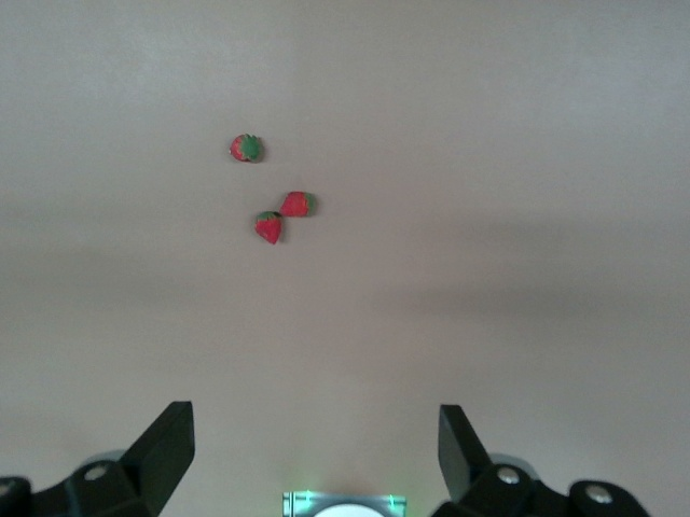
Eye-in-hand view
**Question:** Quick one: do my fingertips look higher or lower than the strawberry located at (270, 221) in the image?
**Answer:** Lower

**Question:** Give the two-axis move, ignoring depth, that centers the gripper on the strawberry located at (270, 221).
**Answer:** Left: 3 in and up: 3 in

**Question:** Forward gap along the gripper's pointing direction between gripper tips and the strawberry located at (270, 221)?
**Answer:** ~13 in

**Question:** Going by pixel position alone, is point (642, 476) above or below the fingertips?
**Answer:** Below

